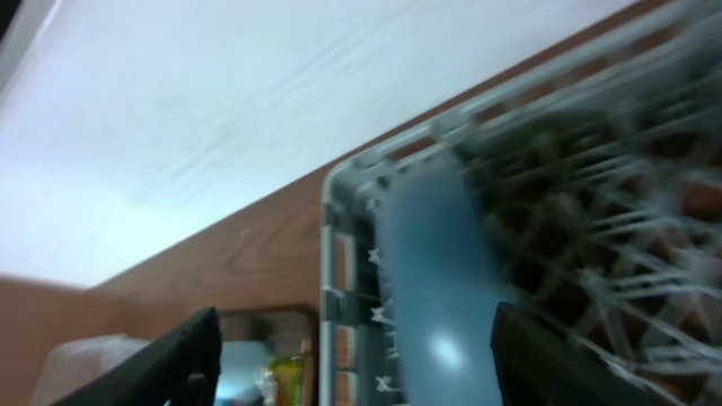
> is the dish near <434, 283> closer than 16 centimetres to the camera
no
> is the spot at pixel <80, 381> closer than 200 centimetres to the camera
yes
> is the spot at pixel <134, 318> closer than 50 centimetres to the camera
no
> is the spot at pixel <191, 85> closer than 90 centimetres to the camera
yes
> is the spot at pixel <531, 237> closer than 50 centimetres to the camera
yes
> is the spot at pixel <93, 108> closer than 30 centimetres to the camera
no
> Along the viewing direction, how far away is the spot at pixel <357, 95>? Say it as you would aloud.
forty-four centimetres
